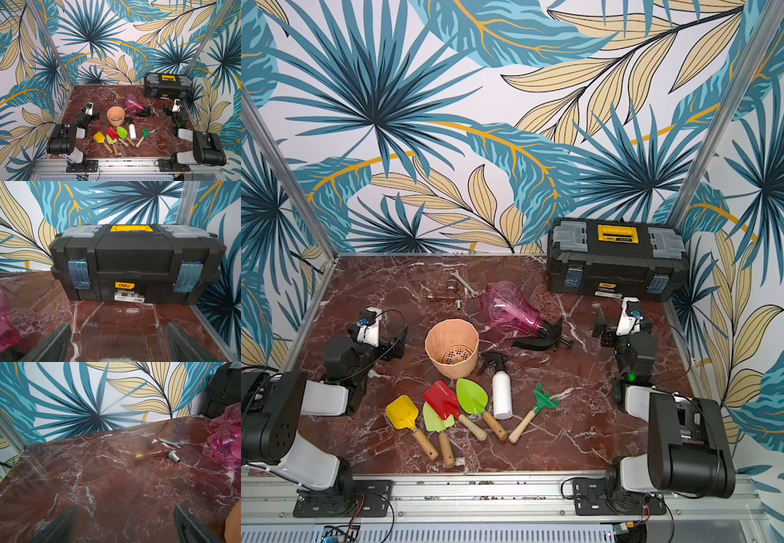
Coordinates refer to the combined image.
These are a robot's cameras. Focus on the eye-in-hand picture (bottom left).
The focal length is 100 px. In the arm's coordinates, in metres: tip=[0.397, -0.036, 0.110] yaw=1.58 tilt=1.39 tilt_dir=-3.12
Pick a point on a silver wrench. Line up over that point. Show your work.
Silver wrench: pixel (170, 442)
Going straight down, the gripper lands at: (127, 542)
Offset right in the image ≈ 0.145 m
Offset up in the image ≈ 0.241 m
Image right, in the arm's axes = (cos(yaw), sin(yaw)) = (cos(1.58), sin(1.58)) = (-0.009, 1.000)
Image up, in the arm's axes = (-sin(yaw), cos(yaw)) = (-1.000, -0.009)
Move = offset right × image right + offset up × image up = 0.145 × (-0.009, 1.000) + 0.241 × (-1.000, -0.009) = (-0.242, 0.143) m
Goal = tip + move = (0.397, -0.036) + (-0.242, 0.143) = (0.155, 0.107) m
Length of the move = √((-0.242)² + 0.143²) = 0.281 m
Already lined up (within 0.02 m)? 0.281 ≥ 0.02, so no
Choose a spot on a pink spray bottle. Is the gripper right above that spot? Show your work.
Pink spray bottle: pixel (238, 437)
Going straight down, the gripper lands at: (127, 542)
Offset right in the image ≈ 0.227 m
Offset up in the image ≈ 0.134 m
Image right, in the arm's axes = (cos(yaw), sin(yaw)) = (cos(1.58), sin(1.58)) = (-0.009, 1.000)
Image up, in the arm's axes = (-sin(yaw), cos(yaw)) = (-1.000, -0.009)
Move = offset right × image right + offset up × image up = 0.227 × (-0.009, 1.000) + 0.134 × (-1.000, -0.009) = (-0.136, 0.226) m
Goal = tip + move = (0.397, -0.036) + (-0.136, 0.226) = (0.261, 0.190) m
Length of the move = √((-0.136)² + 0.226²) = 0.264 m
Lined up (within 0.02 m)? 0.264 ≥ 0.02, so no
